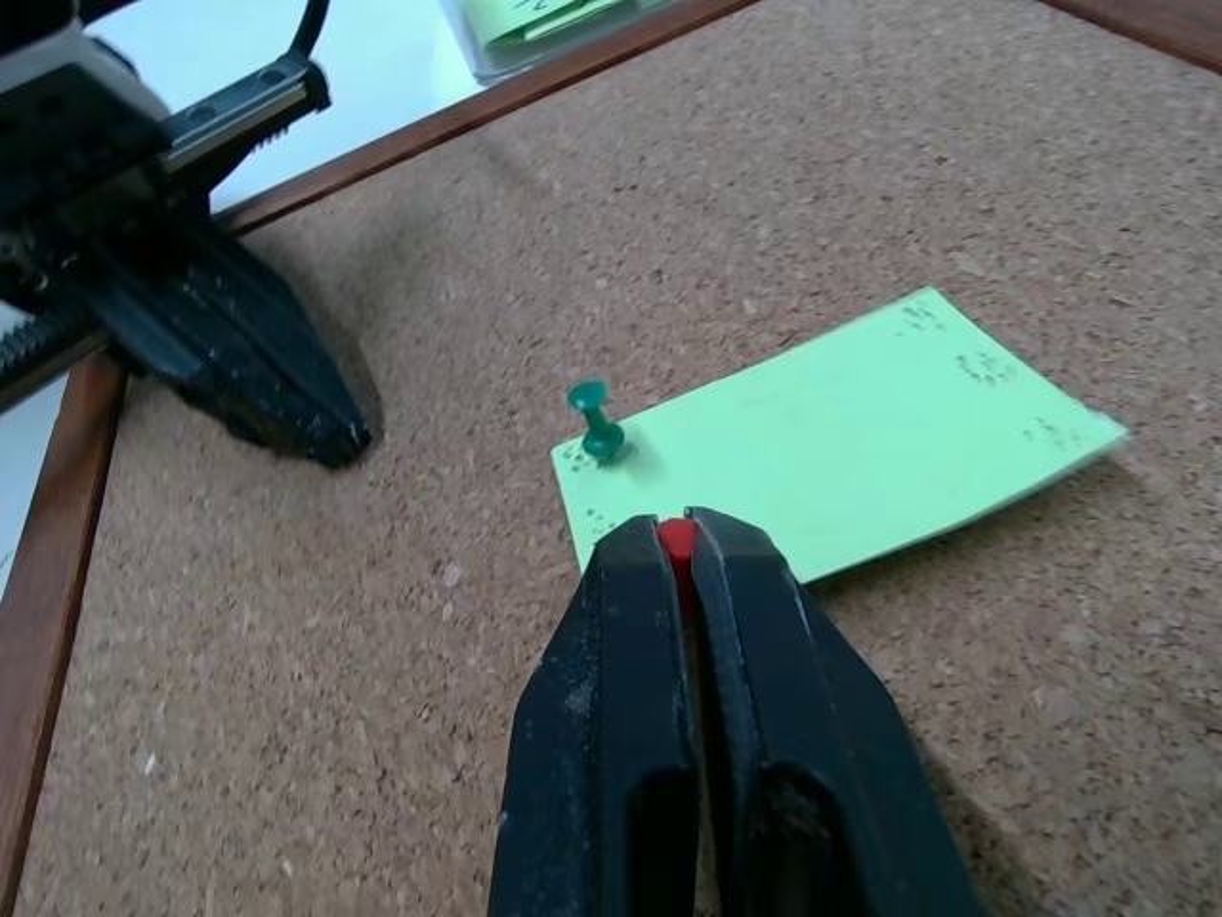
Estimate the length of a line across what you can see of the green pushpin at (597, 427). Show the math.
Physical size ≈ 1.5 cm
Edges: (580, 382), (610, 459)
Size in the image = √((610 - 580)² + (459 - 382)²) = 83 px
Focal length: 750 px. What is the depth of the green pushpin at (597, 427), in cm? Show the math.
Depth = focal length · physical size / size in the image = 750 · 1.5 / 83 = 13.6 cm
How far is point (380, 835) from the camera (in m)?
0.105
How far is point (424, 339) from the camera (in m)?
0.174
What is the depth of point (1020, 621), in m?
0.099
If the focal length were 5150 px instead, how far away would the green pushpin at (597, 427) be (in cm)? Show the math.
Depth = focal length · physical size / size in the image = 5150 · 1.5 / 83 = 93.1 cm
